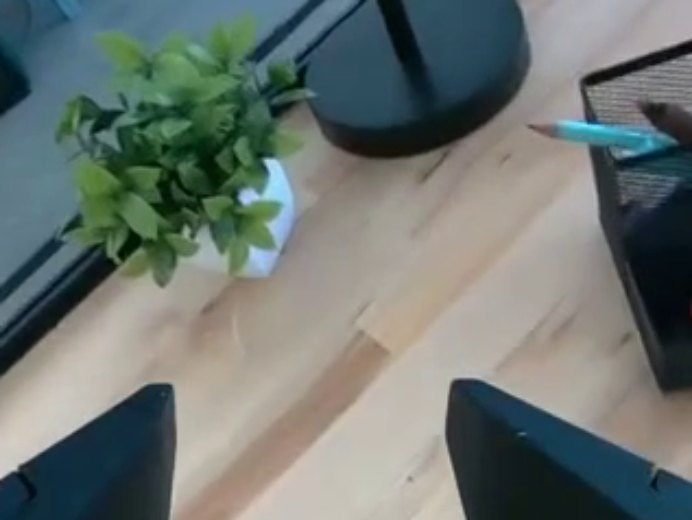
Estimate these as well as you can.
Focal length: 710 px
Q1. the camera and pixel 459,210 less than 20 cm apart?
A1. No.

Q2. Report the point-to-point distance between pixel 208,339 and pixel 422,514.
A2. 17.9 cm.

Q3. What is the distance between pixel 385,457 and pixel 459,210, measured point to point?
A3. 15.9 cm.

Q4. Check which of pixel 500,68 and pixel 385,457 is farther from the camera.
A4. Pixel 500,68.

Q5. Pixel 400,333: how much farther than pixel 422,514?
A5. 6.5 cm.

